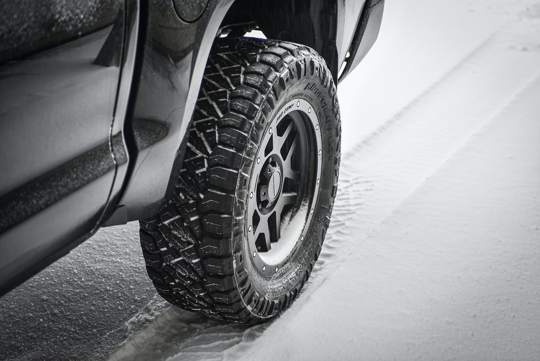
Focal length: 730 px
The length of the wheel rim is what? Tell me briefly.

Measured end to end, the wheel rim is approximately 0.47m.

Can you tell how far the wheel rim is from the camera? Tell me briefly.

The wheel rim is at a depth of 1.97m.

